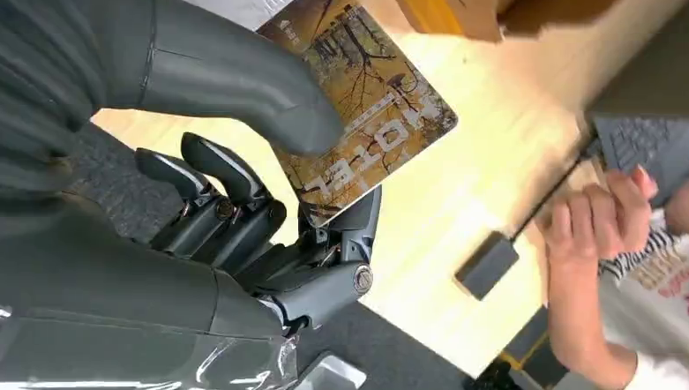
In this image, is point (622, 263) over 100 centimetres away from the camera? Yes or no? no
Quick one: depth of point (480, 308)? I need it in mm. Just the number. 473
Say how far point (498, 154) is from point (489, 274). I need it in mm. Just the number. 135
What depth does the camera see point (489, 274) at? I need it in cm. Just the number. 42.6
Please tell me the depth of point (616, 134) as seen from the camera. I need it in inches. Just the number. 16.7
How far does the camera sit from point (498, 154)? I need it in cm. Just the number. 38.5
